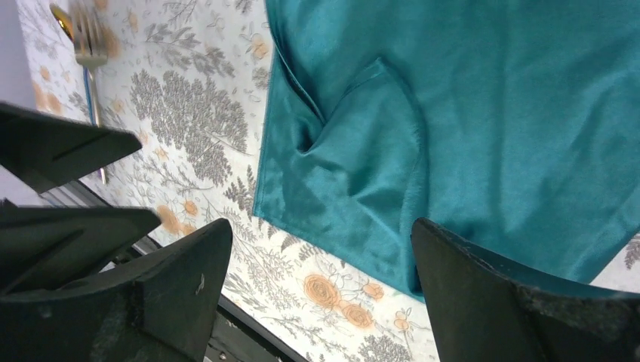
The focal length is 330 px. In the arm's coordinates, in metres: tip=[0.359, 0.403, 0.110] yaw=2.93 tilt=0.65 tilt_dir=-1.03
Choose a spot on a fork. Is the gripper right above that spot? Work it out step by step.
Fork: pixel (90, 45)
Where the gripper would land: (388, 159)
Error right in the picture ≈ -0.315 m
Error up in the picture ≈ 0.076 m
Picture right, in the arm's axes = (cos(yaw), sin(yaw)) = (cos(2.93), sin(2.93)) = (-0.978, 0.210)
Picture up, in the arm's axes = (-sin(yaw), cos(yaw)) = (-0.210, -0.978)
Move = error right × picture right + error up × picture up = -0.315 × (-0.978, 0.210) + 0.076 × (-0.210, -0.978) = (0.292, -0.140) m
Target = tip + move = (0.359, 0.403) + (0.292, -0.140) = (0.651, 0.263) m
Length of the move = √(0.292² + (-0.140)²) = 0.324 m
Lined up (within 0.02 m)? 0.324 ≥ 0.02, so no
